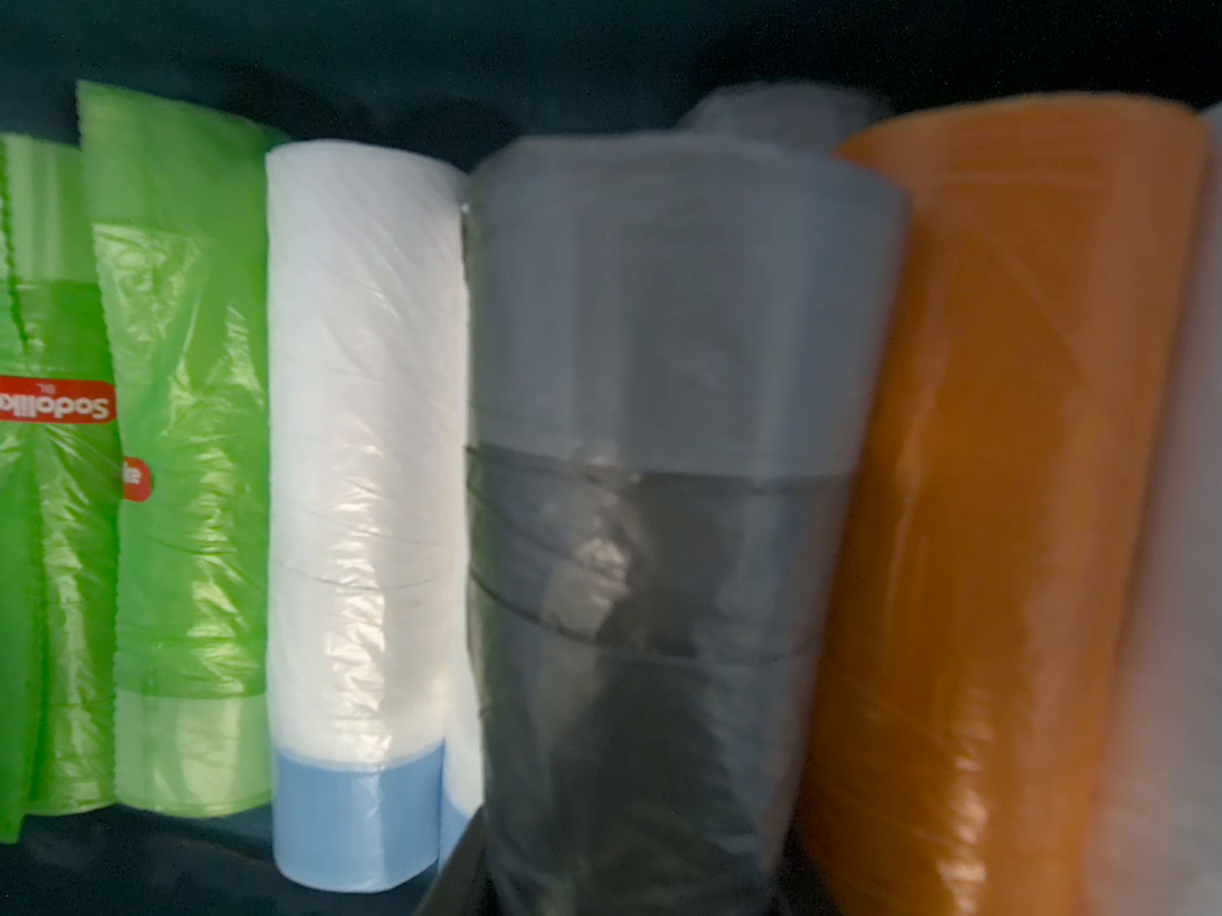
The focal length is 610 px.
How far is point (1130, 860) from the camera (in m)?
0.079
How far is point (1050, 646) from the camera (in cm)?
7.6
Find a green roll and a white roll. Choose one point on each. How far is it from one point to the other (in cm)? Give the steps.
Green roll: pixel (9, 632), depth: about 13.6 cm
White roll: pixel (371, 324), depth: about 12.1 cm
Offset in the image plane: about 10.6 cm
Depth offset = 13.6 - 12.1 = 1.5 cm
Total distance = sqrt(offset in the image plane^2 + depth offset^2) = sqrt(10.6^2 + 1.5^2) = 10.7 cm
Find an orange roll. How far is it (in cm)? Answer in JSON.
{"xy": [961, 708], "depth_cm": 7.8}
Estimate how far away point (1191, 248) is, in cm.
7.1
